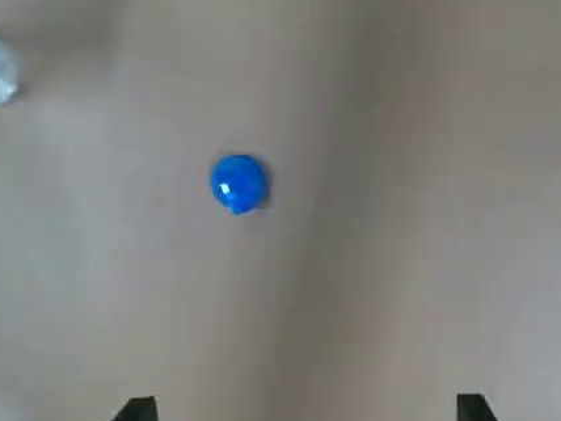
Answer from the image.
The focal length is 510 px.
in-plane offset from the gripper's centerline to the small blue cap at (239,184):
Left 0.105 metres, up 0.046 metres
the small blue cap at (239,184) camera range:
0.566 metres
